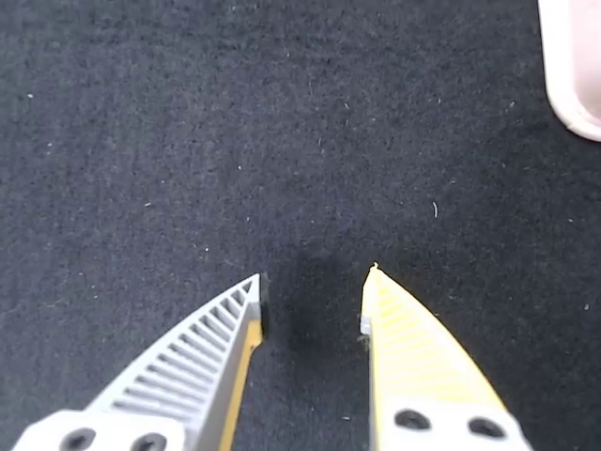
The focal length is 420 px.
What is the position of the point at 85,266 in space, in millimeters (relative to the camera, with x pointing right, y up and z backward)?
(-75, -14, -150)

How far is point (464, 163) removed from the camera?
14.6 cm

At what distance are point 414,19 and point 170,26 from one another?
0.088 metres

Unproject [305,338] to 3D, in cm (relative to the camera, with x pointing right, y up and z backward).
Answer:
(0.2, -3.8, -14.4)

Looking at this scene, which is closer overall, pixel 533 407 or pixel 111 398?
pixel 111 398

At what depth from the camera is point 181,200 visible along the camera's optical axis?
15.0 cm

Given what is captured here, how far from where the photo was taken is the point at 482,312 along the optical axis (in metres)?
0.141

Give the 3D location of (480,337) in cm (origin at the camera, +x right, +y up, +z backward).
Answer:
(6.0, -3.7, -14.1)

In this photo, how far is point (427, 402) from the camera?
78mm

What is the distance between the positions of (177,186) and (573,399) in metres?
0.150

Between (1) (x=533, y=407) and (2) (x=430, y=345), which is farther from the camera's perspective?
(1) (x=533, y=407)

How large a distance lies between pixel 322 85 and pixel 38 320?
130mm

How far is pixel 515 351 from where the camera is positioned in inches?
5.50

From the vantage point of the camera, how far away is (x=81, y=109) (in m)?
0.155

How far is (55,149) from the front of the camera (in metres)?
0.154

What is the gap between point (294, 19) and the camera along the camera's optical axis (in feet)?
0.506

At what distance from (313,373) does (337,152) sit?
0.076 m

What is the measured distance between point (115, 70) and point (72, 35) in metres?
0.022

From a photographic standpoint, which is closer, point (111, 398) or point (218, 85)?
point (111, 398)

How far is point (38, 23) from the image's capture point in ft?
0.523

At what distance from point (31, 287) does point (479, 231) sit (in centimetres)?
15.7
